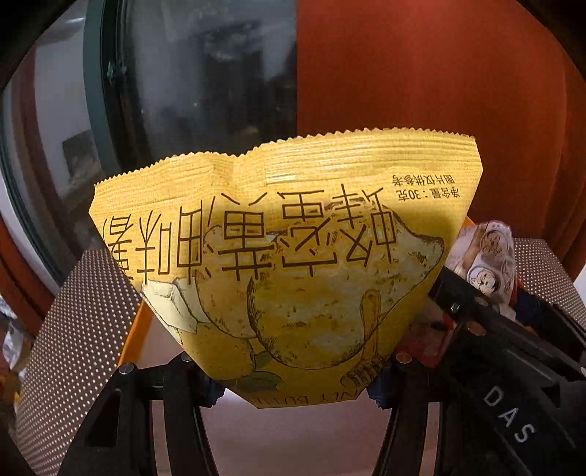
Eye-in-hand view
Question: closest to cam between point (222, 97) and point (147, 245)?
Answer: point (147, 245)

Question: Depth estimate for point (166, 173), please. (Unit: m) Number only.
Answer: 0.064

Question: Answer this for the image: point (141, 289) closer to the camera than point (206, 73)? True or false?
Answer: true

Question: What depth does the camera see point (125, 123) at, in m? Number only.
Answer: 0.335

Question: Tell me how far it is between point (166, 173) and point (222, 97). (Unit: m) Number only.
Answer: 0.433

